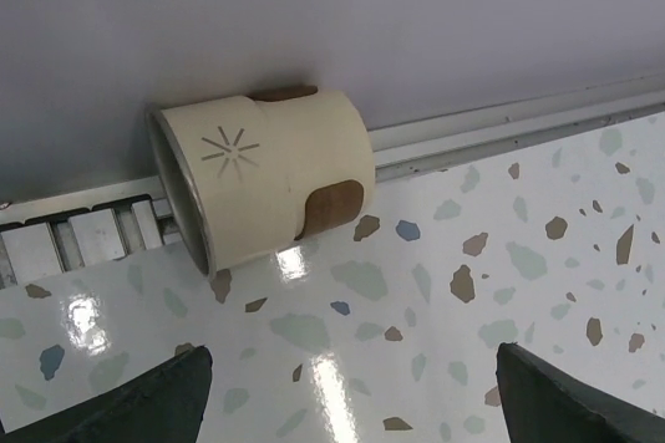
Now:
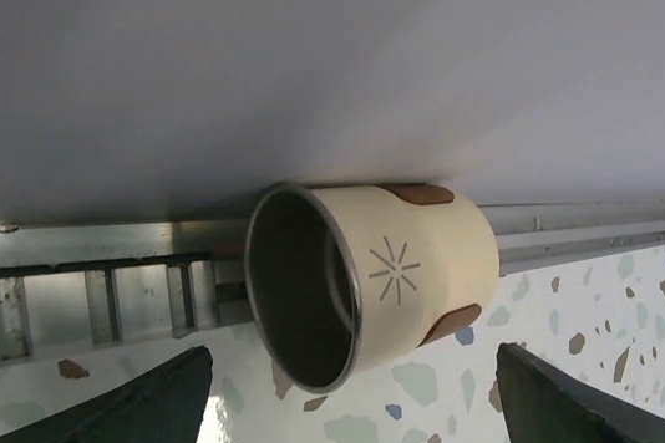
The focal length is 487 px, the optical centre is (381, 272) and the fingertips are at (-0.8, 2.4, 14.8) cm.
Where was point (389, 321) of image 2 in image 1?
[235, 196]
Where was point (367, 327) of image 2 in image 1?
[211, 207]
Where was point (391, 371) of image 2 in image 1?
[330, 271]
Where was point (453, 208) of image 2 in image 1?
[314, 99]
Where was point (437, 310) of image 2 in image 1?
[294, 185]
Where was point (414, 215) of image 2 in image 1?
[261, 109]
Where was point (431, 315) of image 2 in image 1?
[288, 191]
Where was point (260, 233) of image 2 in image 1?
[165, 162]
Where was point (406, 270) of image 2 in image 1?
[243, 151]
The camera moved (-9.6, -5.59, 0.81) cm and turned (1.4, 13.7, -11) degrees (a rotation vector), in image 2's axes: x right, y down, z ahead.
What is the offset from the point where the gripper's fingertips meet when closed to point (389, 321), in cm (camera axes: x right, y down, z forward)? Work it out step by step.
Same point in image 1: (235, 196)
Lens distortion: small
With the camera's turn undone = (235, 196) rotated by (-1.4, -13.7, 11) degrees = (116, 160)
Parallax in x = 116 − 389 = -273 px
Pixels from centre = 116 − 381 = -265 px
Depth = (focal length × move right − pixels from centre × move ahead) / parallax = (487 × (-9.6) − (-265) × 0.81) / (-273) = (-4675.2 − (-214.65)) / (-273) = -4460.55 / (-273) = 16.3 cm
Right of the camera = (x − centre x) × depth / focal length = (389 − 381) × 16.3 / 487 = 0.3 cm
Down from the camera = (y − centre y) × depth / focal length = (321 − 272) × 16.3 / 487 = 1.6 cm
Offset = (right, down, depth) − fingertips = (0.3, 1.6, 16.3) − (-0.8, 2.4, 14.8) = (1.1, -0.8, 1.5) cm
Would closing now pinch that exact spot? no
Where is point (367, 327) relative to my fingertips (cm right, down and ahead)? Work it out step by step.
Same point in image 1: (211, 207)
Lens distortion: small
With the camera's turn undone = (211, 207) rotated by (-1.4, -13.7, 11) degrees = (85, 165)
Parallax in x = 85 − 367 = -282 px
Pixels from centre = 85 − 381 = -296 px
Depth = (focal length × move right − pixels from centre × move ahead) / parallax = (487 × (-9.6) − (-296) × 0.81) / (-282) = (-4675.2 − (-239.76)) / (-282) = -4435.44 / (-282) = 15.7 cm
Right of the camera = (x − centre x) × depth / focal length = (367 − 381) × 15.7 / 487 = -0.5 cm
Down from the camera = (y − centre y) × depth / focal length = (327 − 272) × 15.7 / 487 = 1.8 cm
Offset = (right, down, depth) − fingertips = (-0.5, 1.8, 15.7) − (-0.8, 2.4, 14.8) = (0.3, -0.6, 0.9) cm
Would closing now pinch that exact spot? maybe
